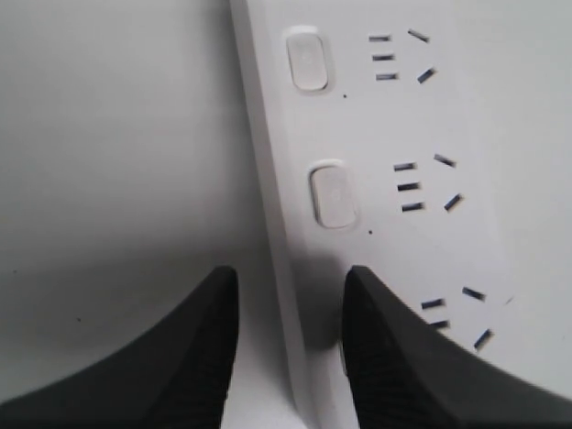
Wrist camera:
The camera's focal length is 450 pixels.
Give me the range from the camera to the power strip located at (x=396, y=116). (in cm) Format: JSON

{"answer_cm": 13.5}

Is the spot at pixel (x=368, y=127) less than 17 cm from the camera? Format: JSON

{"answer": true}

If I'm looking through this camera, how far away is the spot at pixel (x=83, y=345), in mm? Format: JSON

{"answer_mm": 135}

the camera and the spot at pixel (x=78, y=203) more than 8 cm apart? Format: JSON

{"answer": true}

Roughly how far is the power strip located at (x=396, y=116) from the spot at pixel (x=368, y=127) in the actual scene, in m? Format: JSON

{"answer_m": 0.010}

